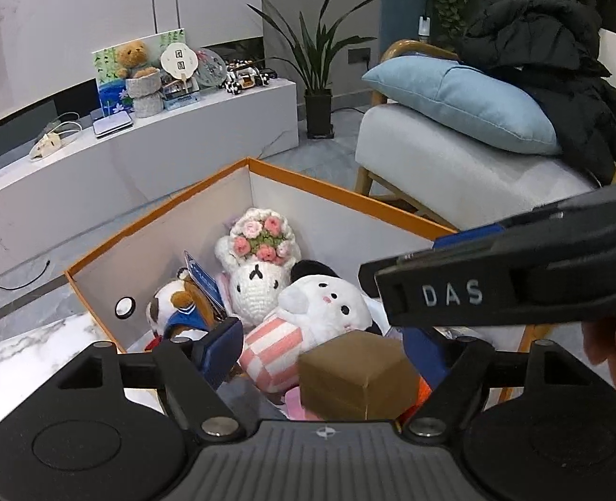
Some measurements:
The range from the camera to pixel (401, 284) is 0.114 meters.
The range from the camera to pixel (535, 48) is 0.521 meters.
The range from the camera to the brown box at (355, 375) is 0.195 meters.
